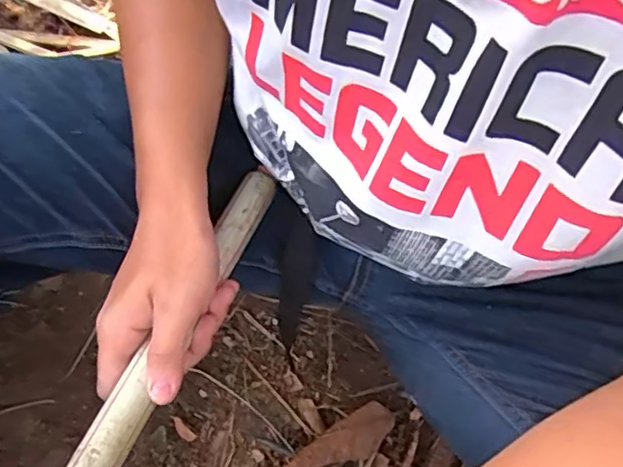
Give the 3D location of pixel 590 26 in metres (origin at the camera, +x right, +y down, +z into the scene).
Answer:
(0.091, -0.069, 0.237)

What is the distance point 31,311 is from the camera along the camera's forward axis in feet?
1.770

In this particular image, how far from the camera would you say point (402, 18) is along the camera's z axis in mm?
278

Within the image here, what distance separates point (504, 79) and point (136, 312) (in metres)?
0.209

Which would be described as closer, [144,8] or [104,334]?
[104,334]

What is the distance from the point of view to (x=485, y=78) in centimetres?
25.7

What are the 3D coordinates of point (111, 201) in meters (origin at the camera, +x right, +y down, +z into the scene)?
(-0.136, -0.022, 0.396)

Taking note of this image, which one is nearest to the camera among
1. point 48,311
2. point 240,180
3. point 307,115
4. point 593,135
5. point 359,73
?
point 593,135

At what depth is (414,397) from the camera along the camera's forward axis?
0.497 m

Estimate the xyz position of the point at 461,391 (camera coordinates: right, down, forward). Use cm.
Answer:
(9.9, 11.1, 43.8)

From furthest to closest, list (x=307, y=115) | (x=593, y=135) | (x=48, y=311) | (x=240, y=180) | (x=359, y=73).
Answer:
(x=48, y=311)
(x=240, y=180)
(x=307, y=115)
(x=359, y=73)
(x=593, y=135)

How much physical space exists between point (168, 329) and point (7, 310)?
1.009 ft

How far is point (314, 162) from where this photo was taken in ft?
1.188

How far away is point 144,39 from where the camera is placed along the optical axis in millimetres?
377

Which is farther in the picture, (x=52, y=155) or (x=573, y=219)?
(x=52, y=155)

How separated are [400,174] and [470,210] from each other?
39 mm

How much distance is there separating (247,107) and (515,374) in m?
0.244

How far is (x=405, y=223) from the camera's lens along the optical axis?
33.7 cm

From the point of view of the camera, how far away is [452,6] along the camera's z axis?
10.28 inches

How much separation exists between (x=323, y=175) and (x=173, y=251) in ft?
0.317

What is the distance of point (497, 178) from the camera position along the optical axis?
30.0cm

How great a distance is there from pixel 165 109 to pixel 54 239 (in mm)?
113

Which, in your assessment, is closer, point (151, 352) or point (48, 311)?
point (151, 352)
